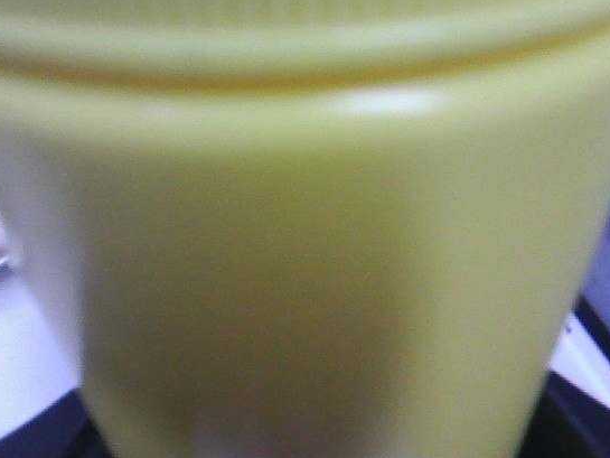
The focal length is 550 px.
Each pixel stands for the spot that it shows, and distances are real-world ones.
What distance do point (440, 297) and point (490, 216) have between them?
0.070ft

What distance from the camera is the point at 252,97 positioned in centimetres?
6.0

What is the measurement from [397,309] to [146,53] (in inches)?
1.62

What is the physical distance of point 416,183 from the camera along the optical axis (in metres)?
0.061

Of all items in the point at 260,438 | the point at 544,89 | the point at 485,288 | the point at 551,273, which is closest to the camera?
the point at 260,438

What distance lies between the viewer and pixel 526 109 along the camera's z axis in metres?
0.091

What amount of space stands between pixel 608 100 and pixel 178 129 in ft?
0.380

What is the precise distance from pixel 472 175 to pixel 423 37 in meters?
0.022

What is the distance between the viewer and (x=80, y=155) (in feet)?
0.197

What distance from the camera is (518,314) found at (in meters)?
0.097

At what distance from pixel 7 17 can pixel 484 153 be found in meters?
0.066

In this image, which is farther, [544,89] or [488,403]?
[544,89]

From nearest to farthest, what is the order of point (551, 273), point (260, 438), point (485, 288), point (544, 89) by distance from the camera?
point (260, 438)
point (485, 288)
point (544, 89)
point (551, 273)

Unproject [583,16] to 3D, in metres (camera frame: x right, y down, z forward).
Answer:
(0.059, -0.045, 0.116)

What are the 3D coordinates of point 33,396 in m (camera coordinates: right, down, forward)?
(-0.101, 0.062, 0.207)

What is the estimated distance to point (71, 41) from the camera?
69 millimetres

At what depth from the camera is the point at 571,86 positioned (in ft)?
0.374

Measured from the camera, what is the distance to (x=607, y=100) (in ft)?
0.433

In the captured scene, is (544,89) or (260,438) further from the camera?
(544,89)

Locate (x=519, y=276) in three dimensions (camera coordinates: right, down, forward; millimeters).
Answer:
(42, 9, 109)

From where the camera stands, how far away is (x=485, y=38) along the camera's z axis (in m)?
0.087

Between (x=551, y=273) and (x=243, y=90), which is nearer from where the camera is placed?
(x=243, y=90)
